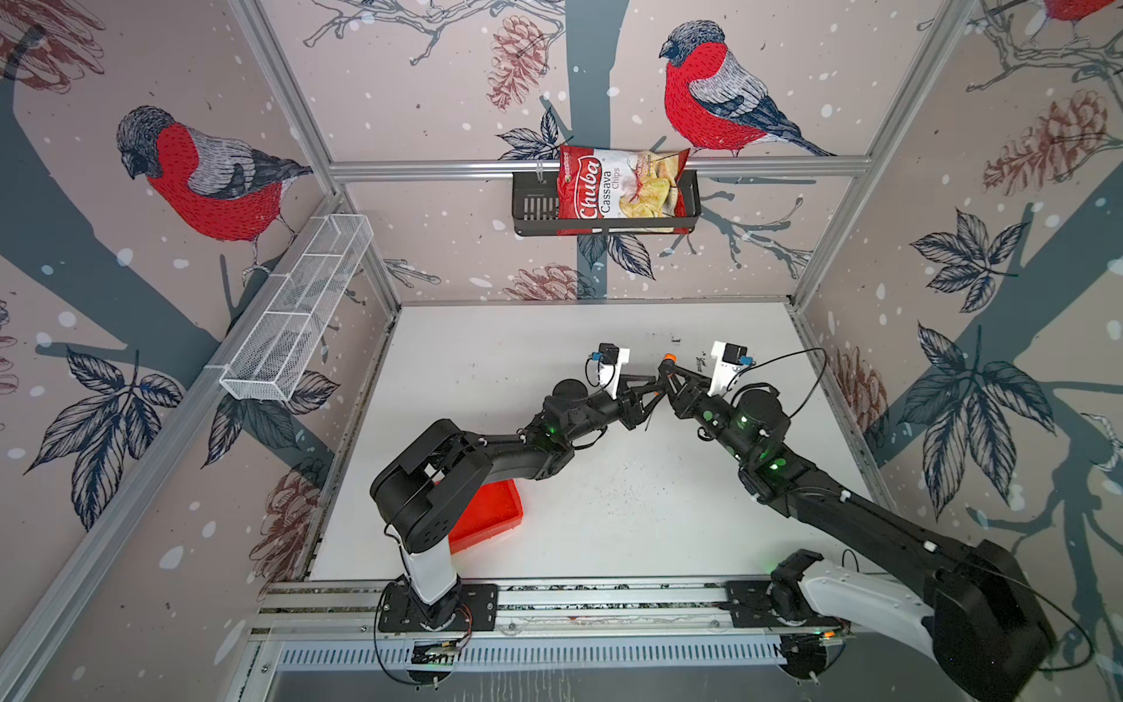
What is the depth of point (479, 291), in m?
1.25
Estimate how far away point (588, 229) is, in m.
0.92
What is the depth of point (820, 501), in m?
0.54
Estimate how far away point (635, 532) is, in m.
0.84
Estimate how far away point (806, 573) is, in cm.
64.2
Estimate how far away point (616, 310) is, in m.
1.26
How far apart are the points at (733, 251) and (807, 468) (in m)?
0.71
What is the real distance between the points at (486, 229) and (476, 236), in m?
0.04
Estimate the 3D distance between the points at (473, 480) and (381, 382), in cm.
71.1
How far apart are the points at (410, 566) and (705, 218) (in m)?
0.97
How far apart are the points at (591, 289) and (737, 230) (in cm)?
42.6
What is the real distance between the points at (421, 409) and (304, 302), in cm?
34.5
